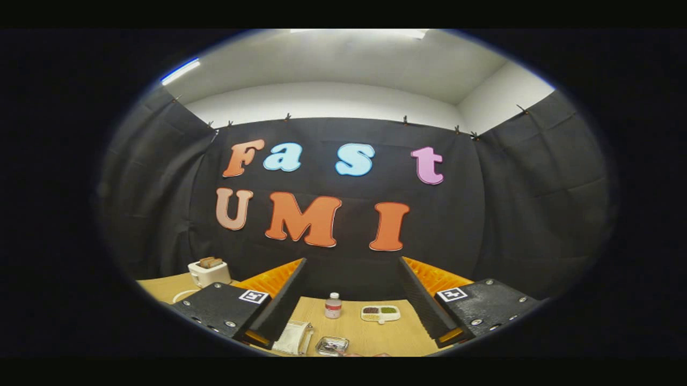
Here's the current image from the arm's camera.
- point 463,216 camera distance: 76.4 centimetres
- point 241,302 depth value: 6.1 centimetres
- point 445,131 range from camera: 87.6 centimetres
